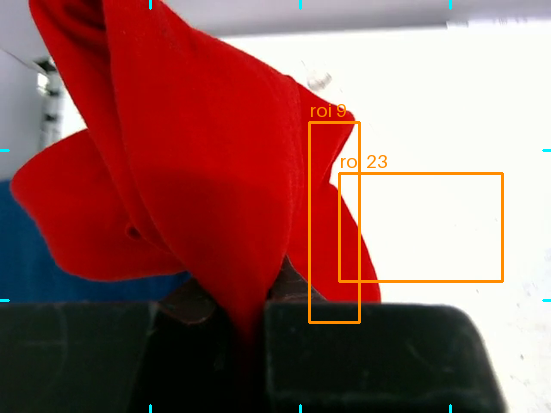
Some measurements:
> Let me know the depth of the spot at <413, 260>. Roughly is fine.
Roughly 12 in.
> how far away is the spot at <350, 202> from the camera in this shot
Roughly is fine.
That's 12 in.
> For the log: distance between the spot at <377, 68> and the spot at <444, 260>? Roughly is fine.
The distance is about 8 in.
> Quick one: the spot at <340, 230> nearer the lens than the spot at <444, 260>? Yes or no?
yes
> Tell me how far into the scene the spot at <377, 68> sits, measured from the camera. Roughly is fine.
I'd estimate 13 in.
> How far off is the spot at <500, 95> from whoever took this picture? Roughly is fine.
Its depth is about 13 in.
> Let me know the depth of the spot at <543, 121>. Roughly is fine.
Around 12 in.
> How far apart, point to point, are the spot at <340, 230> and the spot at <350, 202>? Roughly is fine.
About 4 in apart.
